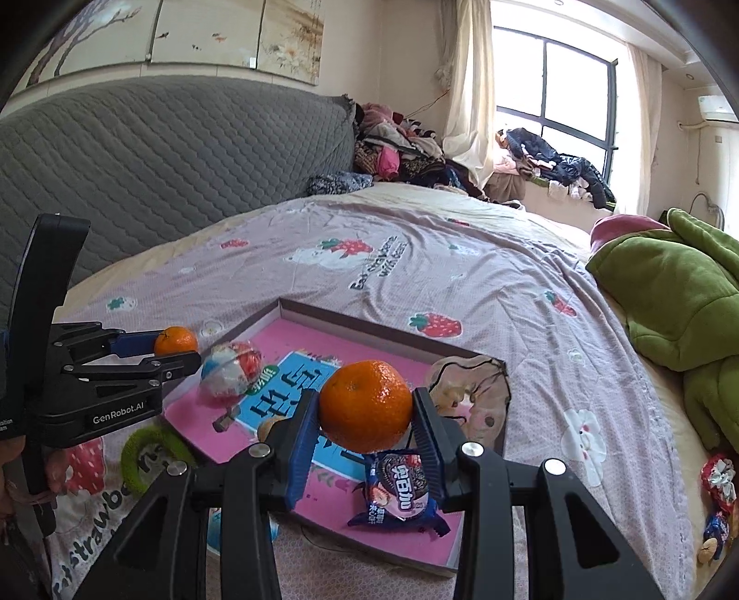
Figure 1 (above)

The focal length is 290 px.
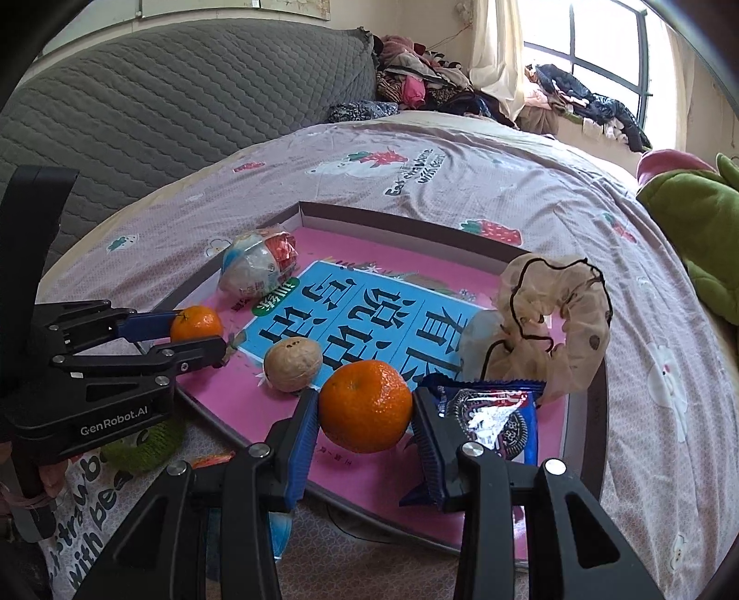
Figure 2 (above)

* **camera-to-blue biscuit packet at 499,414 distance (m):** 0.114
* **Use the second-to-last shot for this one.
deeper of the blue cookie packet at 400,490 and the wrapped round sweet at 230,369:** wrapped round sweet
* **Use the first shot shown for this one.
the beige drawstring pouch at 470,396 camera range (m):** 0.225
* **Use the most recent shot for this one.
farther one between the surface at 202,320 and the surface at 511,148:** surface at 511,148
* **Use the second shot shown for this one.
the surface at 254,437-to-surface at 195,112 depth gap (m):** 0.393
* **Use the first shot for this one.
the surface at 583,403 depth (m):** 0.259
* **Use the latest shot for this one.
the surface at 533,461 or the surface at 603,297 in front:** surface at 533,461
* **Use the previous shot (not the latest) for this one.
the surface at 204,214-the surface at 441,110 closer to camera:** surface at 204,214
